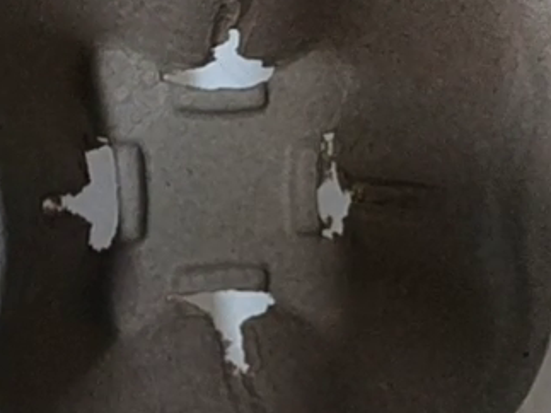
Estimate the distance from the camera to the point at [29, 101]. No need to be exact.
Roughly 9 cm.
Determine whether the brown pulp cup carrier near [232, 232] or the point at [509, 270] is closer to the camera.
the point at [509, 270]
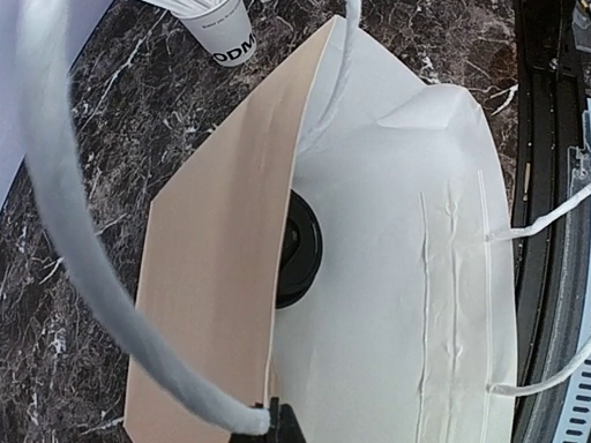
Estimate the distance from the camera to the point at [24, 328]. No need to be exact.
Roughly 44 cm.
Determine whether the point at [402, 29] or the point at [493, 135] is closer to the camera.
the point at [493, 135]
